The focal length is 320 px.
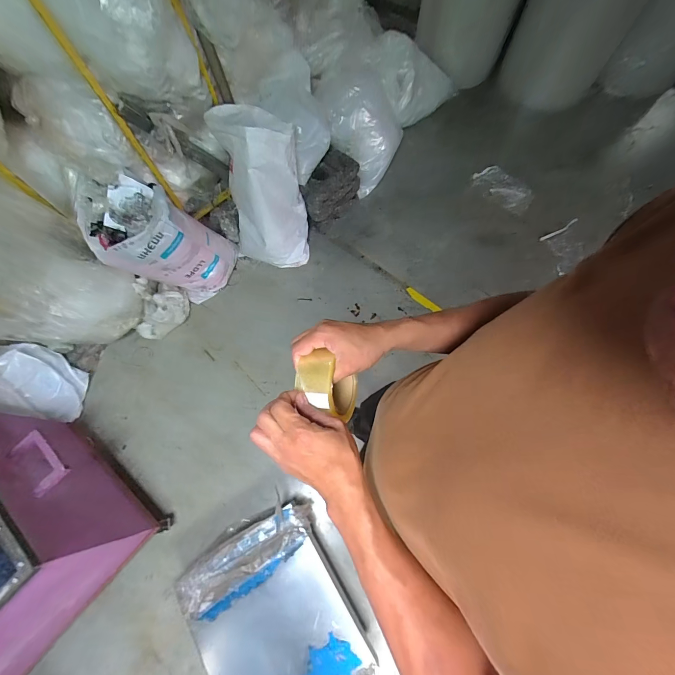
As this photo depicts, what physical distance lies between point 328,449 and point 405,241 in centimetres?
168.4

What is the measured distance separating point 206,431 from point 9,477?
2.168 ft

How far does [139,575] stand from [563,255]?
2552 mm

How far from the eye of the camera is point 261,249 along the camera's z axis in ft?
5.393

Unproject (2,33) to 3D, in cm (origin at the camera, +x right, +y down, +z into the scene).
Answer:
(-101.1, -91.8, 97.5)

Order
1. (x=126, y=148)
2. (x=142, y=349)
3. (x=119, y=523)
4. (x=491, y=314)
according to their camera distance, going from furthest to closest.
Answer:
(x=142, y=349) → (x=126, y=148) → (x=119, y=523) → (x=491, y=314)

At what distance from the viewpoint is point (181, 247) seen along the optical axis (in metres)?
1.370

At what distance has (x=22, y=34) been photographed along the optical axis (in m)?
0.977

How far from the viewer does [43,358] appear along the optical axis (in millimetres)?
1408

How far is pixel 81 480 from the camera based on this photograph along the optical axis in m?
1.074

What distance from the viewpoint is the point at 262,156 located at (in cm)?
124.8

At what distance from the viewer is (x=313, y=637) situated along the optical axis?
1.117 m

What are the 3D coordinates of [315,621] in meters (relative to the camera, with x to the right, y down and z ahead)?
(-0.077, 0.998, 1.133)

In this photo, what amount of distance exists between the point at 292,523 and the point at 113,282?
123.0cm

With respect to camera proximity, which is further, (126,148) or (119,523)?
(126,148)

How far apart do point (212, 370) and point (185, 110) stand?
43.88 inches

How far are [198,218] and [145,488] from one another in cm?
130.1

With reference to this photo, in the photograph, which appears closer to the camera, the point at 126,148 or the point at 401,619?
the point at 401,619

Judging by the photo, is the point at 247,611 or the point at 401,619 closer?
the point at 401,619

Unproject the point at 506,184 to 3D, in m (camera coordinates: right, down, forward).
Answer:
(1.046, -0.943, 1.993)

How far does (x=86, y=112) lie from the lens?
117.1 centimetres

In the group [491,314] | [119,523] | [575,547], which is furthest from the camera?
[119,523]

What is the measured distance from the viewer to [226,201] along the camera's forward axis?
1.741m
